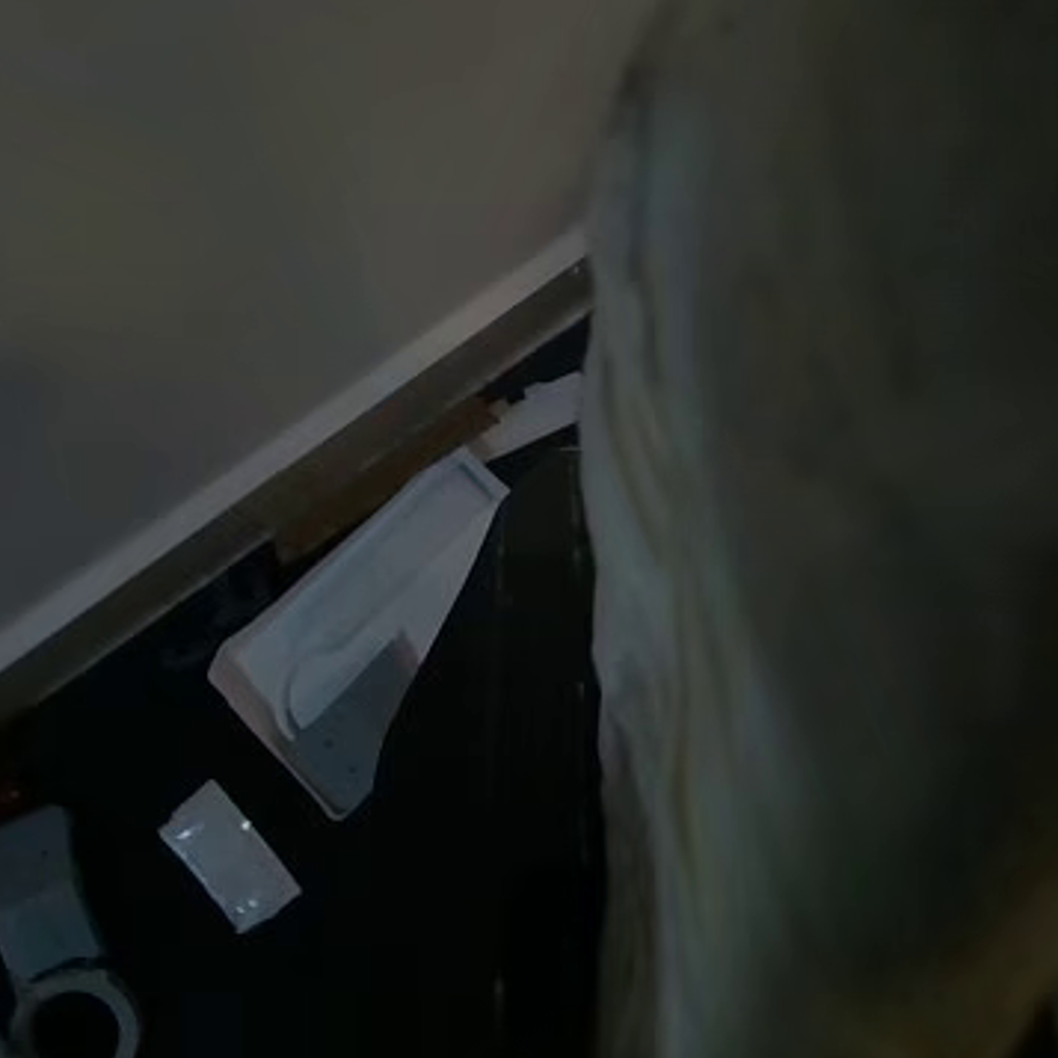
Quick one: is the small white tag located at (229,854) under 2 cm wide? (yes/no) no
The small white tag located at (229,854) — real length? approx. 7.1 cm
How far is the small white tag located at (229,854) away from the white packet located at (354,626)? approx. 12.7 cm
